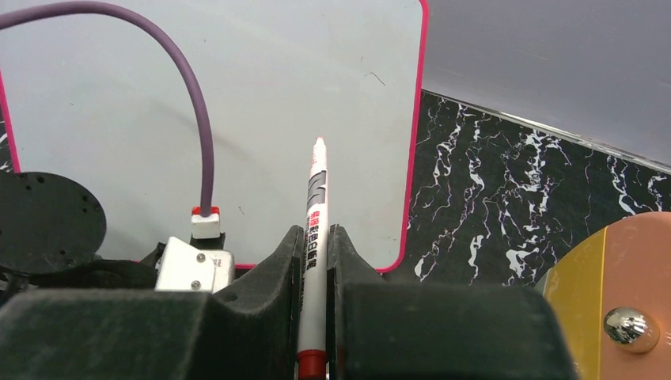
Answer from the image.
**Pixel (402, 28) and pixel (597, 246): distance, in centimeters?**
about 25.3 centimeters

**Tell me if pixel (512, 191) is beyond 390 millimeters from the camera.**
yes

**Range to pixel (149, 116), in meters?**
about 0.335 meters

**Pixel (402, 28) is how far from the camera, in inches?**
about 12.9 inches

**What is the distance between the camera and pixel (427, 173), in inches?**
about 20.9 inches

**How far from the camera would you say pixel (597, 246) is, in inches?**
about 10.5 inches

